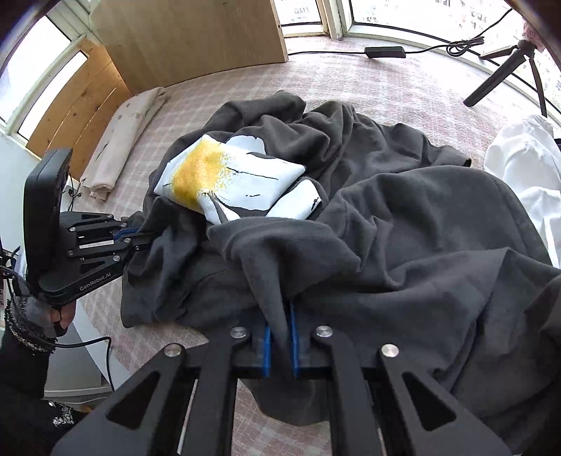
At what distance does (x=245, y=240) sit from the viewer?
0.10 metres

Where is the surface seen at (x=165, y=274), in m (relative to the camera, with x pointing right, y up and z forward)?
(-0.087, -0.030, 0.142)

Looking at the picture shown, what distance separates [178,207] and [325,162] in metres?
0.11

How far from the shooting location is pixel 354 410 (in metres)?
0.04

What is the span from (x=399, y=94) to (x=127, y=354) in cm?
47.6

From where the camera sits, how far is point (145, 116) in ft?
1.04

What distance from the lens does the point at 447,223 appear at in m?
0.12

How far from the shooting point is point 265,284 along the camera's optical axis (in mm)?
90

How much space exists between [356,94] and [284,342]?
0.27m

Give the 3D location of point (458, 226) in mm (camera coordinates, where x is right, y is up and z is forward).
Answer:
(125, 5, 115)

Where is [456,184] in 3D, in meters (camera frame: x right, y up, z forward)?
(0.129, 0.036, 0.118)

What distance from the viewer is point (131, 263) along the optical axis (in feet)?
0.51

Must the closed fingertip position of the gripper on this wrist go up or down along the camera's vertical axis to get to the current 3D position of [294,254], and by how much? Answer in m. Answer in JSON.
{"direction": "up", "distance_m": 0.027}

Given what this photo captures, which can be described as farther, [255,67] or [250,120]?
[255,67]

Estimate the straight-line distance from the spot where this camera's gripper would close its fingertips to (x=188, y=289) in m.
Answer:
0.07

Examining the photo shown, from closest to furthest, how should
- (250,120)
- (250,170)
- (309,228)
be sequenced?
(309,228), (250,170), (250,120)

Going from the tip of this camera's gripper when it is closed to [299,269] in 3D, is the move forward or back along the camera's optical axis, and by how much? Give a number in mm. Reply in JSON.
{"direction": "back", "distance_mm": 31}

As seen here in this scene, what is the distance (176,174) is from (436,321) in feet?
0.65

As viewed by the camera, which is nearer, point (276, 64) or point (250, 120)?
point (250, 120)

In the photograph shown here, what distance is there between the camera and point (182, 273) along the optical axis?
14.8cm

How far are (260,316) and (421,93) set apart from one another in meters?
0.31

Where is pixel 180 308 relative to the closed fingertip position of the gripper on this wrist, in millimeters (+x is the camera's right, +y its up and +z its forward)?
(-81, -22, 20)

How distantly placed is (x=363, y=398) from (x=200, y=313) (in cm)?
12.8

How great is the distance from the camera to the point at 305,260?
9.7 cm

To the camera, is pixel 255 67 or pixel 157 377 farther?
pixel 255 67

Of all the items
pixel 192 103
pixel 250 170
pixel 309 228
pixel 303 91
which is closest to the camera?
pixel 309 228

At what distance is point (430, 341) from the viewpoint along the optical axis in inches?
3.98
